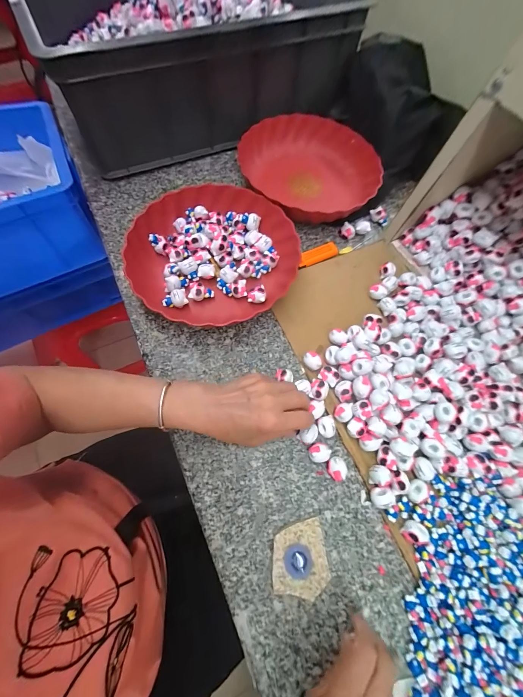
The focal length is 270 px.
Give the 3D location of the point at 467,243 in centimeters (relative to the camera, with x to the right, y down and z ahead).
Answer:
(30.7, -15.6, 40.8)

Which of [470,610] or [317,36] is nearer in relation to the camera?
[470,610]

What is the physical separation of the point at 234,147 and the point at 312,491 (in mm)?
616

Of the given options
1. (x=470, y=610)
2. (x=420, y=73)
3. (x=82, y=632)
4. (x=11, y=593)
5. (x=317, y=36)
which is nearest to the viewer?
(x=11, y=593)

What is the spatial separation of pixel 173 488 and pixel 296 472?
0.212 meters

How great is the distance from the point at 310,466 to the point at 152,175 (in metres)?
0.561

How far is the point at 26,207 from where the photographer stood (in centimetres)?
43.5

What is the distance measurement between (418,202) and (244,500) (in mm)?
465

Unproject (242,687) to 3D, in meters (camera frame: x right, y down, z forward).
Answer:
(-0.056, 1.000, 0.809)

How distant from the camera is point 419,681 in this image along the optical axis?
10.59 inches

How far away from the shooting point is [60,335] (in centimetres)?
71.9

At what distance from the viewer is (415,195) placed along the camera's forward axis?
1.268ft

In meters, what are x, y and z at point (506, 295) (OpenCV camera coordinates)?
(0.337, -0.073, 0.377)

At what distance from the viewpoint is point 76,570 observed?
0.679 feet

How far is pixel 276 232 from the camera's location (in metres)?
0.439

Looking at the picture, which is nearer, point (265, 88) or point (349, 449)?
point (349, 449)

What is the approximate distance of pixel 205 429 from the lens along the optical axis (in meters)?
0.292

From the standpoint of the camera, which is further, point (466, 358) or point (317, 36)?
point (317, 36)

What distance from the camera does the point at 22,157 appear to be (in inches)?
24.67

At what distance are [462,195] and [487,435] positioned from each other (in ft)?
1.108

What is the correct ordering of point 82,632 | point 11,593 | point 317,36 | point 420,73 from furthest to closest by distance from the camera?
1. point 420,73
2. point 317,36
3. point 82,632
4. point 11,593

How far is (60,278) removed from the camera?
0.532 metres

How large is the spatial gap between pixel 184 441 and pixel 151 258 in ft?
0.893
